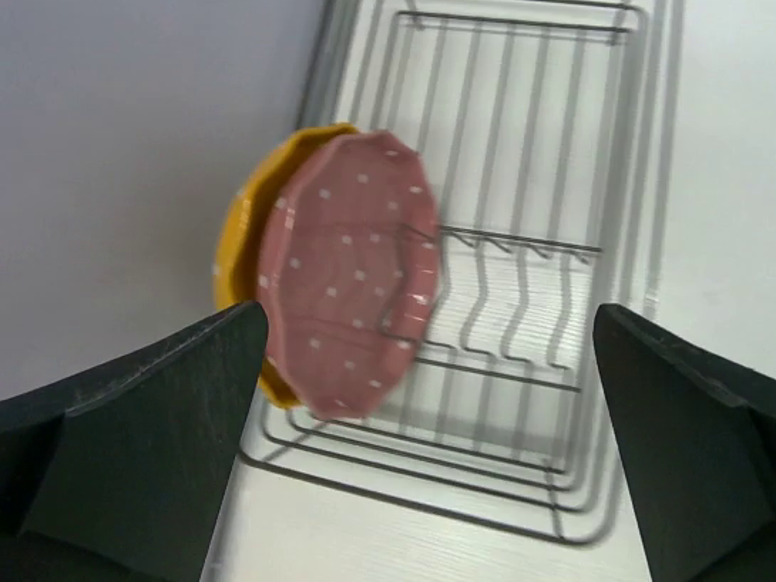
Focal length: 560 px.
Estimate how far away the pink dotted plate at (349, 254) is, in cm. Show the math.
Real size ≈ 18.4 cm
Edge pixels: (348, 135), (348, 416)
Size in the image = 416 - 135 = 281 px
Distance = focal length · real size / size in the image = 560 · 18.4 / 281 = 36.7 cm
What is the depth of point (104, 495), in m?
0.081
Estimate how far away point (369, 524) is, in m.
0.450
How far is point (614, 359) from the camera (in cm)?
13.4
